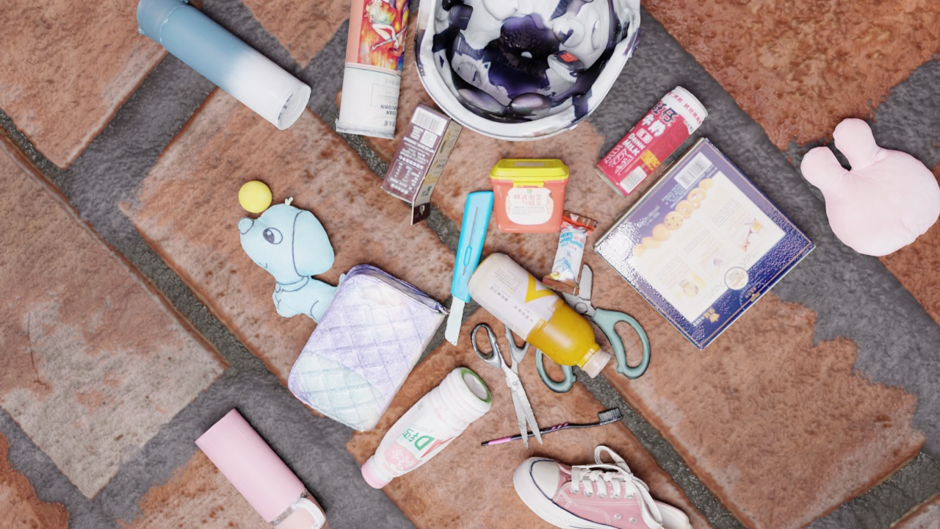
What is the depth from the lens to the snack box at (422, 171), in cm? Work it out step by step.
Edge pixels: (452, 120), (411, 224)
Actual span across the view ~ 13.1 cm
Span in the image = sqrt((452 - 411)**2 + (224 - 120)**2) = 112 px
Focal length ~ 670 px
Depth = focal length * actual span / span in the image = 670 * 13.1 / 112 = 78.4 cm
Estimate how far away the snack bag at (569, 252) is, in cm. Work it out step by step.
Edge pixels: (582, 215), (559, 291)
Actual span across the view ~ 9.6 cm
Span in the image = sqrt((582 - 559)**2 + (291 - 215)**2) = 79 px
Depth = focal length * actual span / span in the image = 670 * 9.6 / 79 = 81.4 cm
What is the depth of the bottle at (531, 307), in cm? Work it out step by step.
Edge pixels: (477, 267), (604, 368)
Actual span across the view ~ 19.5 cm
Span in the image = sqrt((604 - 477)**2 + (368 - 267)**2) = 162 px
Depth = focal length * actual span / span in the image = 670 * 19.5 / 162 = 80.6 cm
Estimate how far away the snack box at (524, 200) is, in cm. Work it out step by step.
Edge pixels: (490, 180), (568, 180)
Actual span across the view ~ 9.3 cm
Span in the image = 568 - 490 = 78 px
Depth = focal length * actual span / span in the image = 670 * 9.3 / 78 = 79.9 cm
